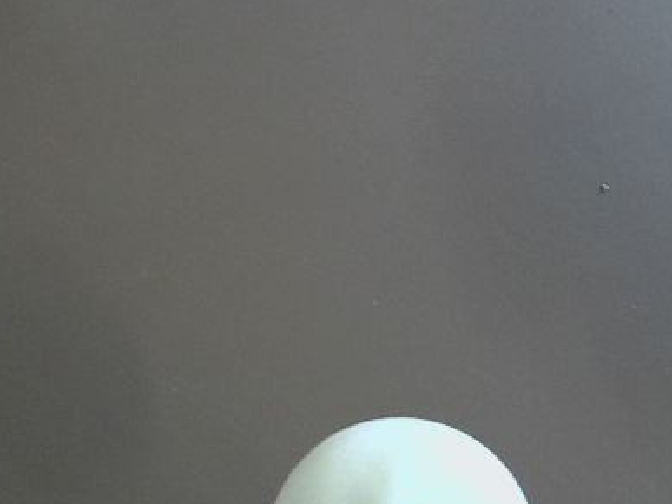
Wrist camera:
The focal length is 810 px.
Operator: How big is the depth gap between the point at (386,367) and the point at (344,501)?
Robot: Approx. 0.146m.
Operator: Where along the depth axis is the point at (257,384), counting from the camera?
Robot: Approx. 0.282m.
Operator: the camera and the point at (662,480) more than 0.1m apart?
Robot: Yes.
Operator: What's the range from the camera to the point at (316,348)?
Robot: Approx. 0.288m.
